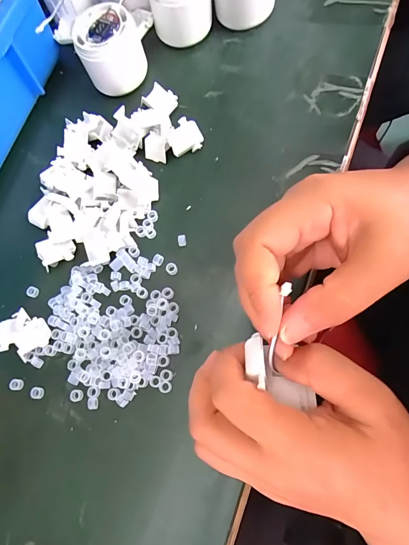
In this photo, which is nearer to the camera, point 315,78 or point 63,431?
point 63,431

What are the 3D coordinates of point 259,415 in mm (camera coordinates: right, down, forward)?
(26, 68, 160)

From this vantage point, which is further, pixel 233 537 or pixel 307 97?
pixel 307 97

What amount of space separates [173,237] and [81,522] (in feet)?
0.747

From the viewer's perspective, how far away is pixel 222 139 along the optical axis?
318mm

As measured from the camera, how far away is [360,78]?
319 millimetres

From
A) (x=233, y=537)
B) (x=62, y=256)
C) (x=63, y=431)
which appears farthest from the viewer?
(x=62, y=256)

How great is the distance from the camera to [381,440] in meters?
0.157

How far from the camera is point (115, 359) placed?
0.841 feet

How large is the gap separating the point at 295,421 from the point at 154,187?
221 millimetres

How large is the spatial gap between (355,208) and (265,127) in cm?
18.6

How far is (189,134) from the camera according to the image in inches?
12.37

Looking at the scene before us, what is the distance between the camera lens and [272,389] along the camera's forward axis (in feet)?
0.609

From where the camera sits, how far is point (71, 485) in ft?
0.782

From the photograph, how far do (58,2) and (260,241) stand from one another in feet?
1.146

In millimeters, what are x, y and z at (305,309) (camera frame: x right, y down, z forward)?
(47, 18, 163)

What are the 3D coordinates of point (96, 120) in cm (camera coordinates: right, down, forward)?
(-10.1, -14.1, 32.4)

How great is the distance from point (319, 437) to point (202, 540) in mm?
129

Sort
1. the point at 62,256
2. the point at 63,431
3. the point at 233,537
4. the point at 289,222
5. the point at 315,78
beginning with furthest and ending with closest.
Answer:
the point at 315,78, the point at 62,256, the point at 63,431, the point at 233,537, the point at 289,222

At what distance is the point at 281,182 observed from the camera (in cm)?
29.3

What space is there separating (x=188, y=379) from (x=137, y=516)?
101 mm

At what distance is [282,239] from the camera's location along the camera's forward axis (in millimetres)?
161
